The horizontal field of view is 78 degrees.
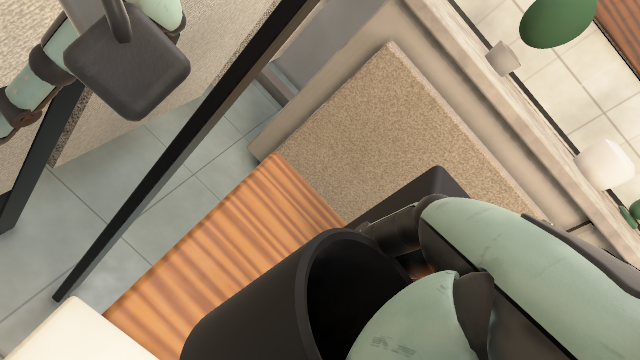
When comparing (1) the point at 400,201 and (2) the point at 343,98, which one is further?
(2) the point at 343,98

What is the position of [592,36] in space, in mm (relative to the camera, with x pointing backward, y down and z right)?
(-1763, -638, 1212)

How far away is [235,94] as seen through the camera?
586 millimetres

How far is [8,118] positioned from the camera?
0.575 ft

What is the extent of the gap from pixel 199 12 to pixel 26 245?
74.3 cm

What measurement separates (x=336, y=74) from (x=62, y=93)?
37.55 inches

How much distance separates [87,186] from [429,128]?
1.112m

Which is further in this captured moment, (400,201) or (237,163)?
(237,163)

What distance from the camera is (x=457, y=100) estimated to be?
4.456 feet

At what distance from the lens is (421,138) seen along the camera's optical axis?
1.378 metres

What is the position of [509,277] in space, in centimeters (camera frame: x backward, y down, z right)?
(-6.9, 1.7, 3.3)

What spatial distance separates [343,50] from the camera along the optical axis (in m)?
1.405

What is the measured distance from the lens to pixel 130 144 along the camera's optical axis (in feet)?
4.606

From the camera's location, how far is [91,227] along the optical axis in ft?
3.785

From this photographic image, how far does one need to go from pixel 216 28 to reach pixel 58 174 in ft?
2.146

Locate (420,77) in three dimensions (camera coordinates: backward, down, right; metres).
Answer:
(-1.304, -0.337, 0.331)

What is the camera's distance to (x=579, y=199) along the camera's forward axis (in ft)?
4.332

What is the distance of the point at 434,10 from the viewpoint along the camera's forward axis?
3.960 feet

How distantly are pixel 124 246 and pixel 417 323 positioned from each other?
1.280 metres

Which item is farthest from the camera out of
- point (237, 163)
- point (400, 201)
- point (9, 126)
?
point (237, 163)

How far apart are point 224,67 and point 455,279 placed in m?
1.473

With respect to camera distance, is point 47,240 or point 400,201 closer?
point 400,201

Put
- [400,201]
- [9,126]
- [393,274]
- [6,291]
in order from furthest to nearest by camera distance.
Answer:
1. [6,291]
2. [400,201]
3. [9,126]
4. [393,274]
